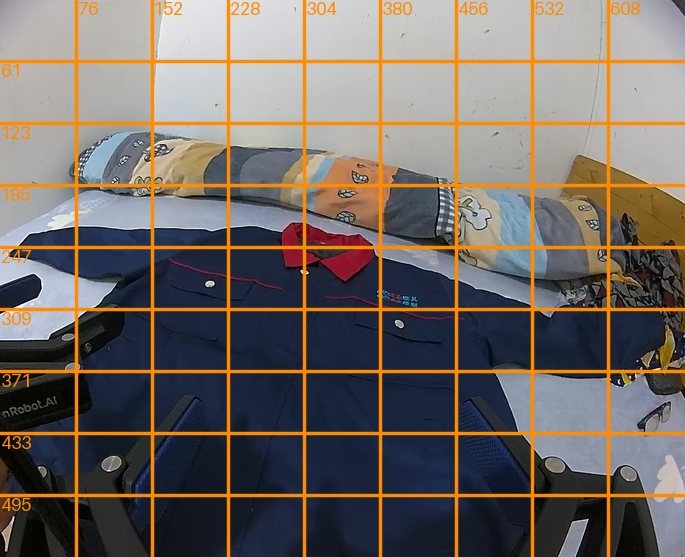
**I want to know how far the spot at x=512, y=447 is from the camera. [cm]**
7.2 centimetres

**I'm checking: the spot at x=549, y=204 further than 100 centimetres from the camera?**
no

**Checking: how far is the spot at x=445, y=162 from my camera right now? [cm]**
114.5 centimetres

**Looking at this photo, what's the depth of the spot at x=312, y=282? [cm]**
48.0 centimetres

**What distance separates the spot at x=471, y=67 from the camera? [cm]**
91.7 centimetres

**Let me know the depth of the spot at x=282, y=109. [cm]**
110.8 centimetres

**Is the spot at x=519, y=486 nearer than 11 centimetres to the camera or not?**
yes

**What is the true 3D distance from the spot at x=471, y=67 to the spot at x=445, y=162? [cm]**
43.7 centimetres

